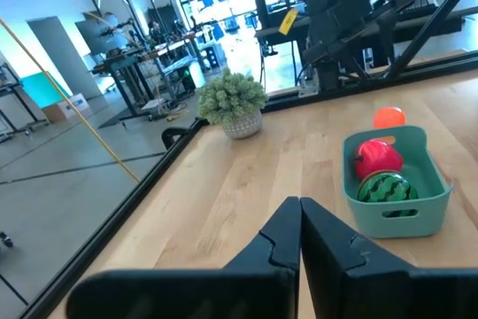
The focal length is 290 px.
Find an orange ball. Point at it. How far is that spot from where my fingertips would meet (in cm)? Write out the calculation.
Where the fingertips would meet: at (301, 212), depth ≈ 11.0 cm
Orange ball: at (389, 115), depth ≈ 47.6 cm
Ahead = object depth - fingertip depth = 47.6 - 11.0 = 36.6 cm
Right of the fingertips ≈ 18.1 cm
Down from the fingertips ≈ -9.7 cm
Straight-line distance = sqrt(ahead^2 + right^2 + down^2) = sqrt(36.6^2 + 18.1^2 + (-9.7)^2) = 42.0 cm
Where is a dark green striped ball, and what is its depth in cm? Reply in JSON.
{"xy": [385, 187], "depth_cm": 29.5}
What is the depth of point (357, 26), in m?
0.439
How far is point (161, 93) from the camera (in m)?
4.261
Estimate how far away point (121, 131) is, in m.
3.990
